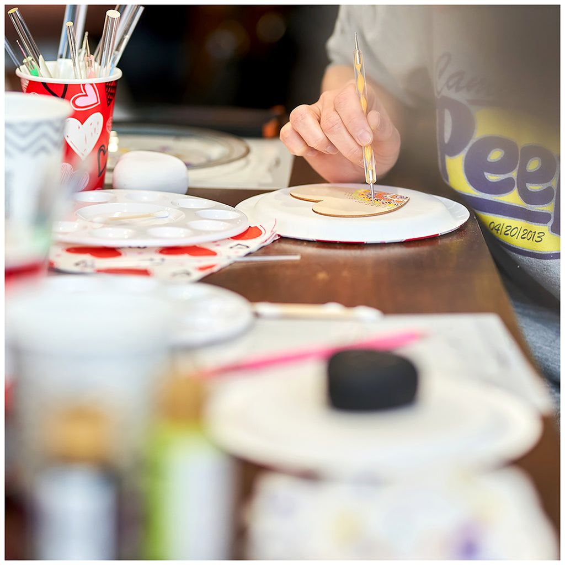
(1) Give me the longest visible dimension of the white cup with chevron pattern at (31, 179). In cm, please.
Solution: 12.9 centimeters.
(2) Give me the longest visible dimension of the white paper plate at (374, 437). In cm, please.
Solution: 19.9 centimeters.
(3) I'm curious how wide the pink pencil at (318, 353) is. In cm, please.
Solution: 0.8 centimeters.
